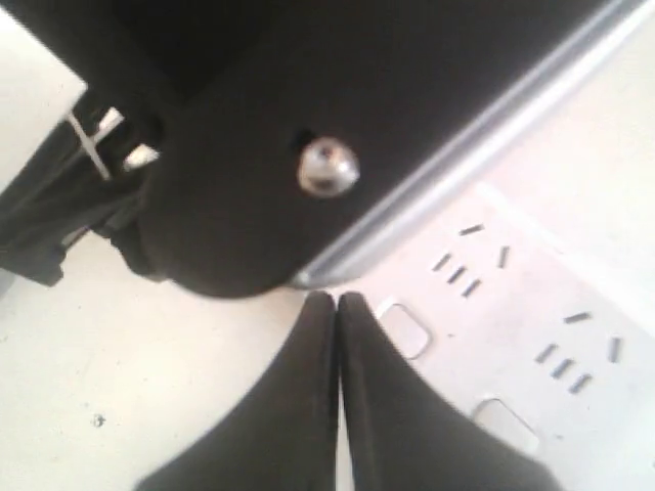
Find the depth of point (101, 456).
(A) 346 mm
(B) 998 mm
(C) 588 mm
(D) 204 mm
(D) 204 mm
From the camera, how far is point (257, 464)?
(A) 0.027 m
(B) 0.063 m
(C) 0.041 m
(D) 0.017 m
(B) 0.063 m
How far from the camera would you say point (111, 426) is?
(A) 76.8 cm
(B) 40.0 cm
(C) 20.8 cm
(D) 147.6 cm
(C) 20.8 cm
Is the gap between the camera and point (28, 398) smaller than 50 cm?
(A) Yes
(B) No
(A) Yes
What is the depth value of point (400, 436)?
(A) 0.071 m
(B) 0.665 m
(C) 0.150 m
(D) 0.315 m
(A) 0.071 m
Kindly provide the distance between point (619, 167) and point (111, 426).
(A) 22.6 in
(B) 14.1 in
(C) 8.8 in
(C) 8.8 in
